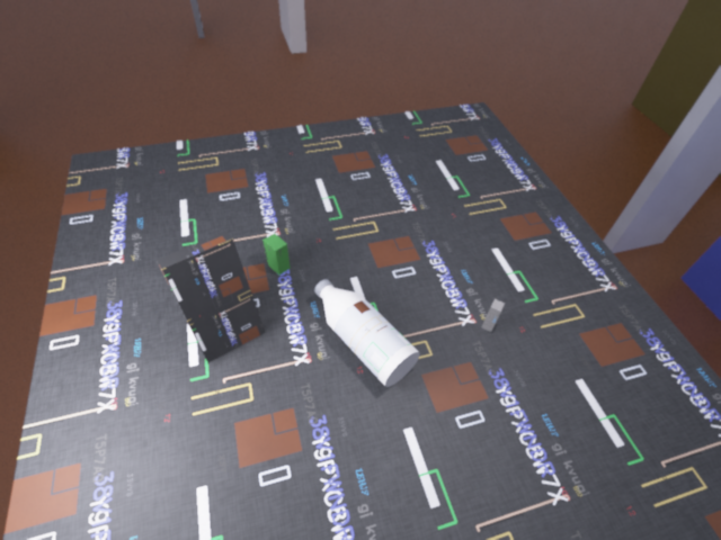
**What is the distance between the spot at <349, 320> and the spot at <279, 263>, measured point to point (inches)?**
around 7.4 inches

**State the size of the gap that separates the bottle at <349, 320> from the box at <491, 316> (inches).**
around 5.4 inches

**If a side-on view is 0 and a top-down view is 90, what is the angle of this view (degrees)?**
around 51 deg

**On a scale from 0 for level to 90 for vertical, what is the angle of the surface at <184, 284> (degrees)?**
around 76 deg

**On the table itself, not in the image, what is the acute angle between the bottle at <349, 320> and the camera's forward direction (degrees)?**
around 43 deg

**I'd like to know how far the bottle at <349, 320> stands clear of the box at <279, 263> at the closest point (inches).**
around 3.5 inches

